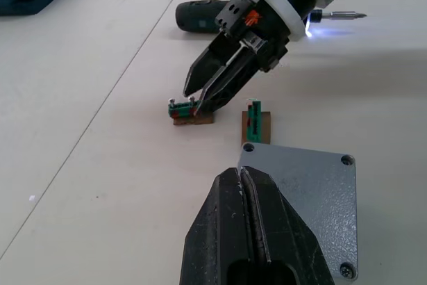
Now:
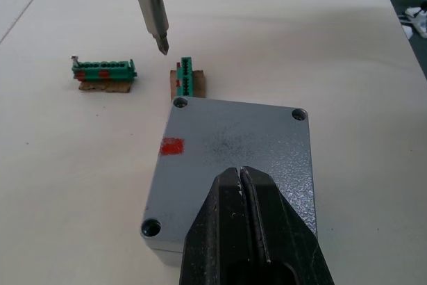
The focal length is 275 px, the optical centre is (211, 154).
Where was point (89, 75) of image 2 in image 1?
[181, 113]
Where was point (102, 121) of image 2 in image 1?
[189, 149]
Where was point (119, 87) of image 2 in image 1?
[204, 120]
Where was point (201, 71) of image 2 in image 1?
[269, 113]
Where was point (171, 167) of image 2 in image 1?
hidden
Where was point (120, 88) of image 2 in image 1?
[206, 121]
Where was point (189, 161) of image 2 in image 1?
hidden
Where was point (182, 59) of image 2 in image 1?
[253, 103]
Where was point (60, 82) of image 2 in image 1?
[159, 116]
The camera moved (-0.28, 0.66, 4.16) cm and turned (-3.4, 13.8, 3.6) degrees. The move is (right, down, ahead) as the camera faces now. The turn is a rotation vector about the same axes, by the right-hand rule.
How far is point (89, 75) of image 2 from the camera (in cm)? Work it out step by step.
Match in image 1: (181, 113)
Lens distortion: small
Without the rotation = (181, 113) rotated by (3.4, -13.8, -3.6) degrees = (107, 97)
Disparity in y = 97 - 75 = 22 px
Pixels from centre = 97 - 154 = -57 px
Depth = (focal length * move down - pixels from centre * move ahead) / disparity = (275 * 0.66 - (-57) * 4.16) / 22 = (181.5 - (-237.12)) / 22 = 418.62 / 22 = 19.0 cm
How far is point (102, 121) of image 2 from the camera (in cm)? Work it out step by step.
Match in image 1: (189, 149)
Lens distortion: small
Without the rotation = (189, 149) rotated by (3.4, -13.8, -3.6) degrees = (119, 136)
Disparity in x = 119 - 102 = 17 px
Pixels from centre = 119 - 211 = -92 px
Depth = (focal length * move right - pixels from centre * move ahead) / disparity = (275 * (-0.28) - (-92) * 4.16) / 17 = (-77 - (-382.72)) / 17 = 305.72 / 17 = 18.0 cm
